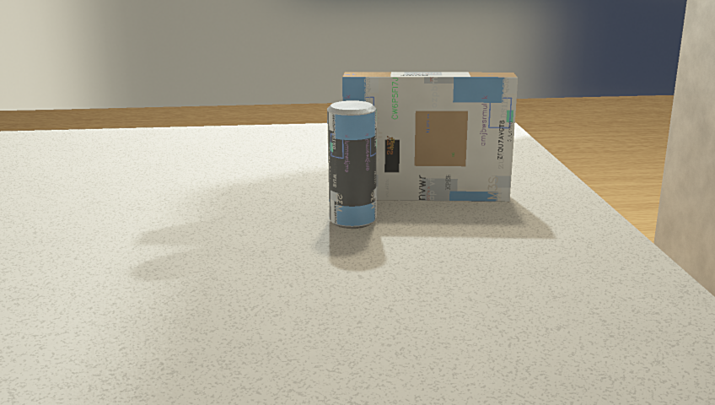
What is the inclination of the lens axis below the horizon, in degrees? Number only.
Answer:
20
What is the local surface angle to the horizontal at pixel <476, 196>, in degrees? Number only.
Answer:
90
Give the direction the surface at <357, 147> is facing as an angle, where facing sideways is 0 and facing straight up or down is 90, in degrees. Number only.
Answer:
0
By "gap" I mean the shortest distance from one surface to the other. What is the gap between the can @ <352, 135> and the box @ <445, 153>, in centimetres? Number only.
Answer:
4
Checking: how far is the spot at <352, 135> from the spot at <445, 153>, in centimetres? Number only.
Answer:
15
